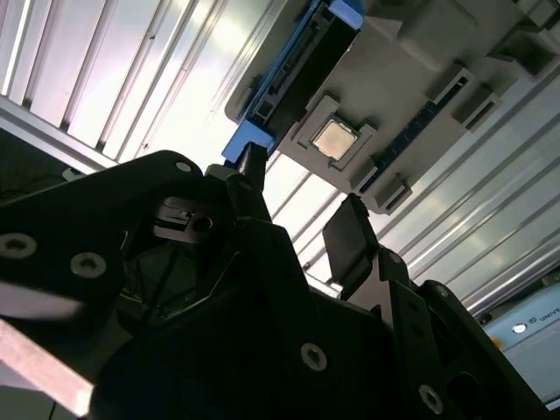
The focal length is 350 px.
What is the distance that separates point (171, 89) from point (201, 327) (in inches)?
12.46

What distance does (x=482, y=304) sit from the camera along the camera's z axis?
461 mm

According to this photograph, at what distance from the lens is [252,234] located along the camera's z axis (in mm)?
90

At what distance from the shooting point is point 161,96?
0.344 meters

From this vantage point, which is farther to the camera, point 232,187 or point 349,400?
point 232,187

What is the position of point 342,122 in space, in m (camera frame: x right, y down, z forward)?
(0.061, -0.080, 0.329)

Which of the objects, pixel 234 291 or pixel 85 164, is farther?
pixel 85 164

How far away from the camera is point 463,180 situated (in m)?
0.372

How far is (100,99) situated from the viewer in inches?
13.69

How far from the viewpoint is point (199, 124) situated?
35.6cm

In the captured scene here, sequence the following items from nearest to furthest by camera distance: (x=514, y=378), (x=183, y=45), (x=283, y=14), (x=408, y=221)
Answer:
(x=514, y=378) → (x=283, y=14) → (x=183, y=45) → (x=408, y=221)

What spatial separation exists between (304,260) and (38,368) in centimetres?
39.2

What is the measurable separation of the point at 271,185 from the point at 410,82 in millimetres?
173

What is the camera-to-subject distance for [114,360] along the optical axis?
5.8 centimetres

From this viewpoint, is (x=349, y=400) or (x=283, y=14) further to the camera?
(x=283, y=14)

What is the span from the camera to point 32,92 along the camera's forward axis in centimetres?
34.9

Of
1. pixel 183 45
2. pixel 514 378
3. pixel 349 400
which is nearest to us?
pixel 349 400

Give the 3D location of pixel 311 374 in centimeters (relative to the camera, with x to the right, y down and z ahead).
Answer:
(0.6, 3.0, 6.3)

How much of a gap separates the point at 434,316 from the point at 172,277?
1.432m

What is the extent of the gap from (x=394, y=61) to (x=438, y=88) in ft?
0.152

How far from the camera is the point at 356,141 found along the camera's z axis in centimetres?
33.8

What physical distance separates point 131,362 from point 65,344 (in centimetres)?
1.4

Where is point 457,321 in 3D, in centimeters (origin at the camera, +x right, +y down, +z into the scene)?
(5.6, 3.6, 10.7)
